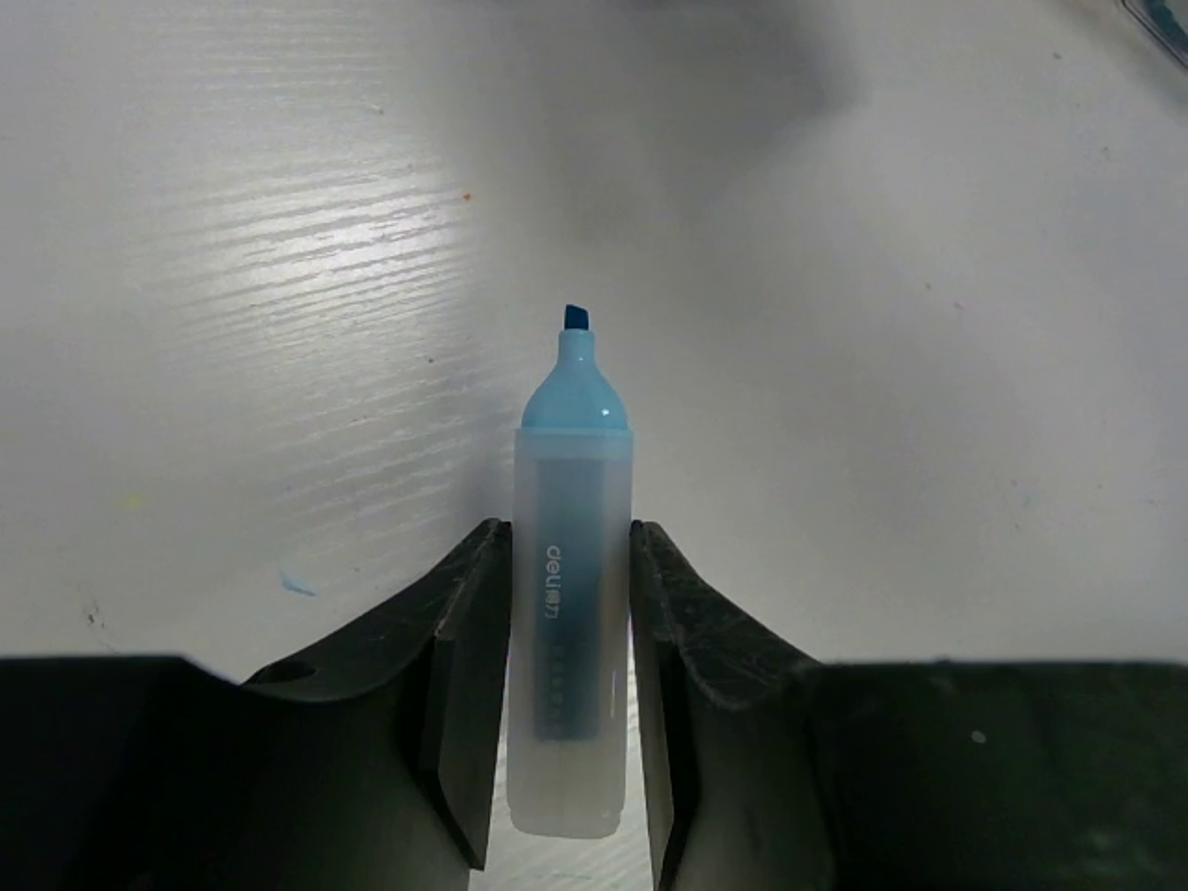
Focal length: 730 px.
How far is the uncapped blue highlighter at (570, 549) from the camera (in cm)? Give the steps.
Physical span: about 10.5 cm
Endpoints: (563, 836), (576, 309)
Apparent span = sqrt((576 - 563)^2 + (836 - 309)^2) = 527 px
Depth = focal length * physical span / apparent span = 730 * 10.5 / 527 = 14.5 cm
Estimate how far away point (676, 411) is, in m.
0.197
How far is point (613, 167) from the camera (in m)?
0.196
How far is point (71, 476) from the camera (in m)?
0.137
